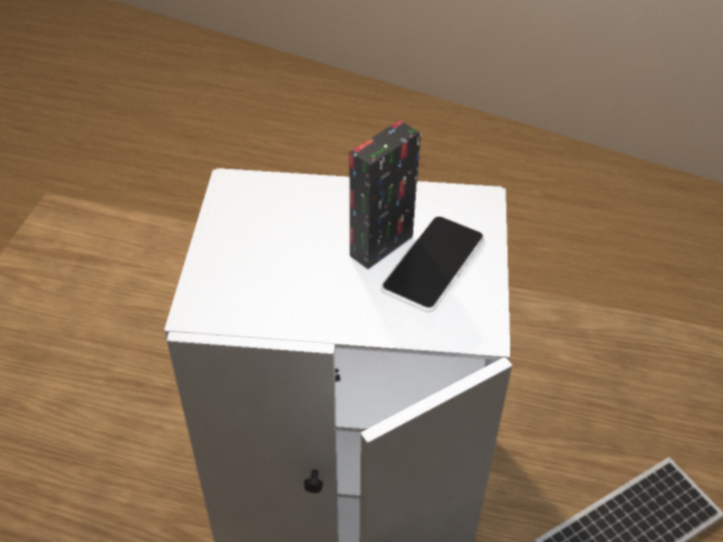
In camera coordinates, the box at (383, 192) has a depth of 1.09 m.
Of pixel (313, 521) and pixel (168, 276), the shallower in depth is pixel (313, 521).
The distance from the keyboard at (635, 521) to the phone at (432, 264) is 0.65 m.
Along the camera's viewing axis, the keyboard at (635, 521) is 1.50 m out.
